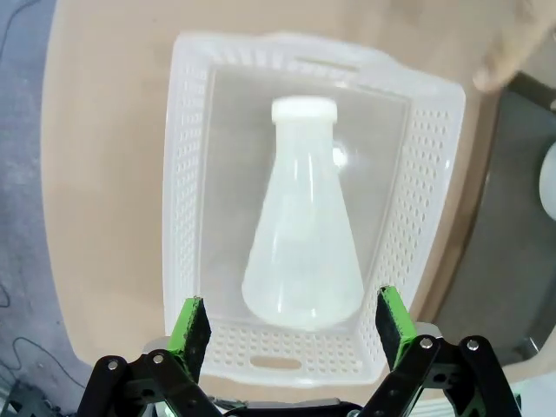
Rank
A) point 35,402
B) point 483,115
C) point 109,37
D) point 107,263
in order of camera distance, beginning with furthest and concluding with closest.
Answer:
1. point 35,402
2. point 107,263
3. point 483,115
4. point 109,37

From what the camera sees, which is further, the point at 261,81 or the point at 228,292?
the point at 228,292

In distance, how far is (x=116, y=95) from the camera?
0.257 meters

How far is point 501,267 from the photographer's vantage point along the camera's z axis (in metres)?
0.326

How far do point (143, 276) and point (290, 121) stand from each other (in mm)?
230

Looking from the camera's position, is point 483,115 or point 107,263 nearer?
point 483,115

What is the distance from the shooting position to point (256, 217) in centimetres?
29.9

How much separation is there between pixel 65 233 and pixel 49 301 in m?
1.429

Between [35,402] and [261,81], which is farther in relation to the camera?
[35,402]

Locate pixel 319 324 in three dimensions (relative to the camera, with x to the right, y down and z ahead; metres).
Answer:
(0.033, 0.088, 0.237)

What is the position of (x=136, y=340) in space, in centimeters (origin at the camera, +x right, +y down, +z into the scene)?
(-17.8, 16.2, 35.2)

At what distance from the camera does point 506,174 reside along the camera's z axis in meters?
0.285

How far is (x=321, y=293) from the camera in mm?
233

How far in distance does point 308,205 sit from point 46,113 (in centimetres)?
28.3

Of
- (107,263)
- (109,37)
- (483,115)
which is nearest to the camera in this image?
(109,37)

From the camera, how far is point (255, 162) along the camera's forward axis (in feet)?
0.927

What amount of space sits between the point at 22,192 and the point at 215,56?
1382 mm

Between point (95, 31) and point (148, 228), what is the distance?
0.207 m

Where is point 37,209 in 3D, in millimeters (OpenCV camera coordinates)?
(-1056, -12, 1113)

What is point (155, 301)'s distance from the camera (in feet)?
1.090

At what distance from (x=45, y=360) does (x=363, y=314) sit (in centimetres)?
213.8

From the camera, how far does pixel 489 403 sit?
66 mm

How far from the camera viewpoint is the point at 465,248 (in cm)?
31.4
